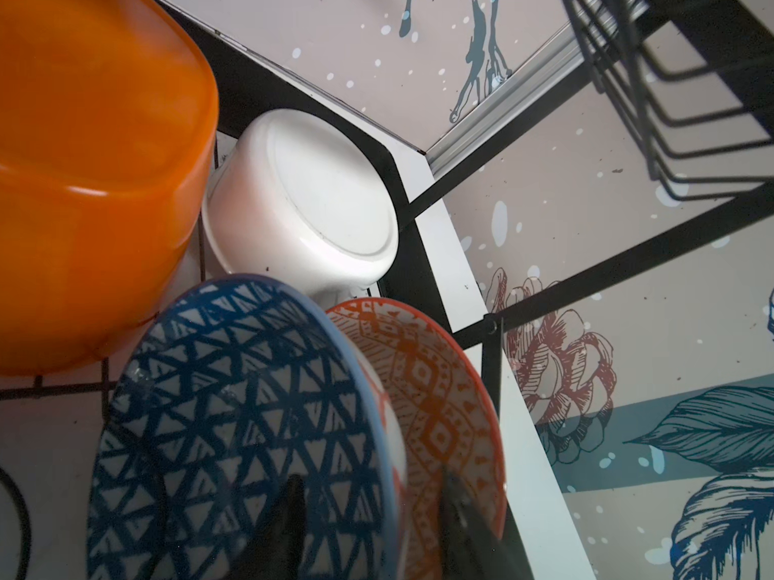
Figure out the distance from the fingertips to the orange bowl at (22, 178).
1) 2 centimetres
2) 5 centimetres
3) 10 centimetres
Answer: 3
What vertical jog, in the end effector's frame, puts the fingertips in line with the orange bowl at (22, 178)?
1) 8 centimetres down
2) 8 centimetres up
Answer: 2
